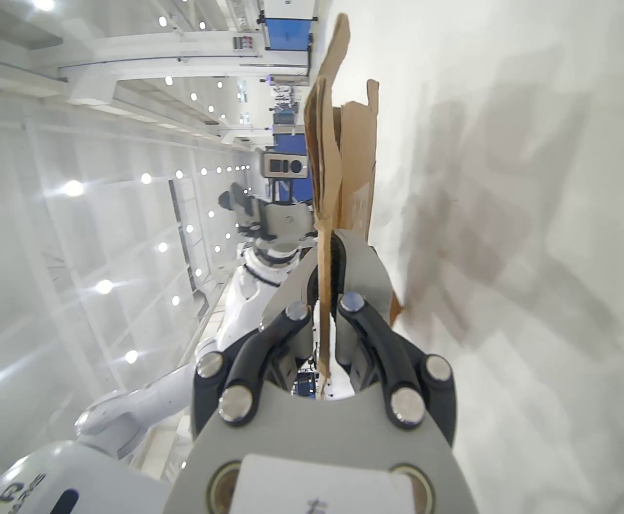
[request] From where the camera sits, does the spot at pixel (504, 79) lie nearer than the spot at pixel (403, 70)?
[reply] Yes
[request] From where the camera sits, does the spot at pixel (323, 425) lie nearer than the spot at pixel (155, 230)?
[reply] Yes
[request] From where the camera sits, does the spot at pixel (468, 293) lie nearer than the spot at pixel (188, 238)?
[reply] Yes
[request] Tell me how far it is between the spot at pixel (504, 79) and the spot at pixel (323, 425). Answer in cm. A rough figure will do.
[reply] Just about 17 centimeters.
